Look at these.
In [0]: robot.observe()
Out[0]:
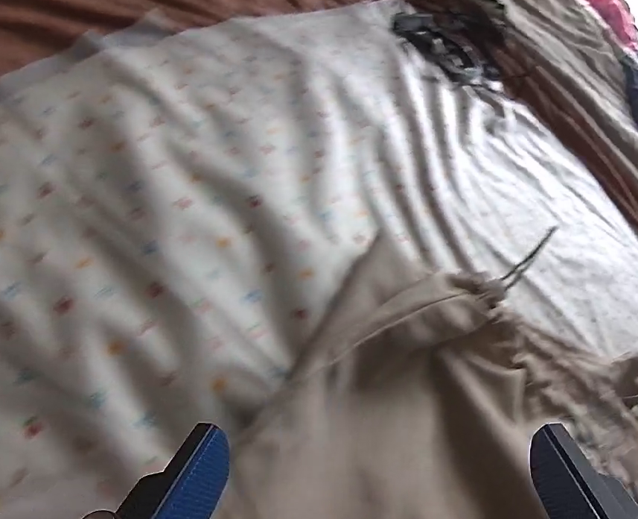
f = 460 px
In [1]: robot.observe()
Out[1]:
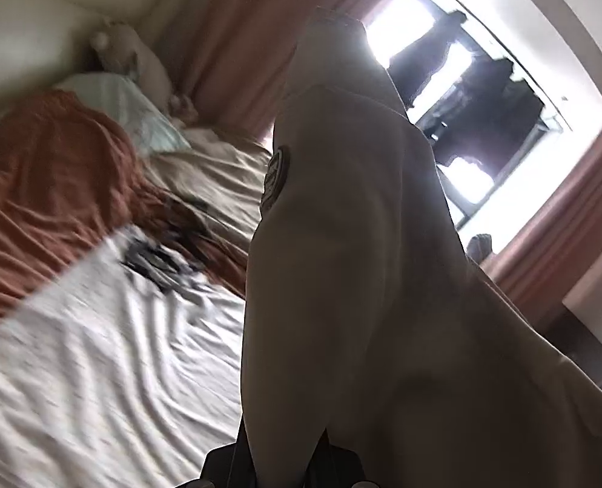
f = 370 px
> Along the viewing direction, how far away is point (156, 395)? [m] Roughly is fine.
0.49 meters
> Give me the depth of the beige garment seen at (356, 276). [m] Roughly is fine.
0.09 meters
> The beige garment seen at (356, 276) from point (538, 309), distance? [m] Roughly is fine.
2.20 meters
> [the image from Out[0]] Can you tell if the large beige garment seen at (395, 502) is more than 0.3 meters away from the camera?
No
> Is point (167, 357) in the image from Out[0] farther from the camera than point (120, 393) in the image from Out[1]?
No
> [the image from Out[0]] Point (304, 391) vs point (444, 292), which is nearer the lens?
Point (304, 391)
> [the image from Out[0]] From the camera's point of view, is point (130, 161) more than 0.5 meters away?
No
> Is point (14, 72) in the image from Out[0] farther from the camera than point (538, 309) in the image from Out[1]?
No
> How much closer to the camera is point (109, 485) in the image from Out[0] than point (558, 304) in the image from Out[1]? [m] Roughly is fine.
1.68 meters
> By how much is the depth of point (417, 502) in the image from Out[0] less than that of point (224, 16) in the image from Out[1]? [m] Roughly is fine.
1.17 meters
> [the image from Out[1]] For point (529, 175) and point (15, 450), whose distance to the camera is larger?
Point (529, 175)
